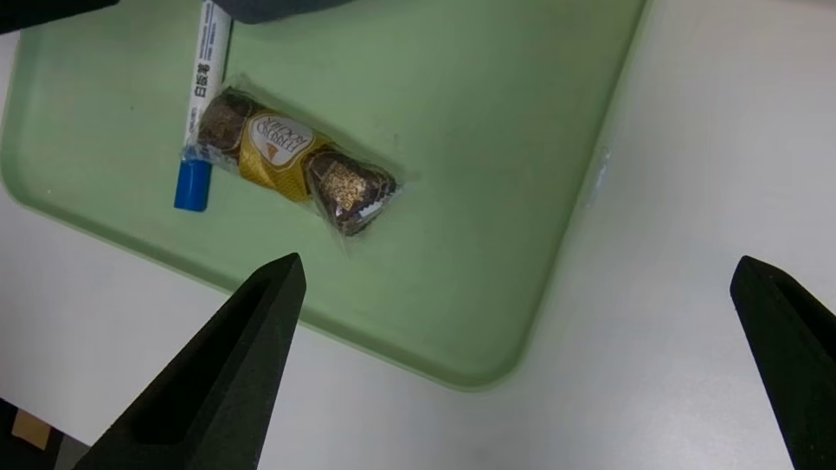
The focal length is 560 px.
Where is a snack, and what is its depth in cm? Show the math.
Location: (253, 141)
Endpoints: (279, 192), (312, 128)
Span in pixels = sqrt((312 - 279)**2 + (192 - 128)**2) = 72 px
True span ~ 3.8 cm
Depth = focal length * true span / span in pixels = 560 * 3.8 / 72 = 29.6 cm
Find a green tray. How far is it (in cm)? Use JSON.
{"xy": [460, 74], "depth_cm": 29.8}
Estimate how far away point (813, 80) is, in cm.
25.5
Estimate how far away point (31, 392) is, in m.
0.39
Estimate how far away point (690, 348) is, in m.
0.27
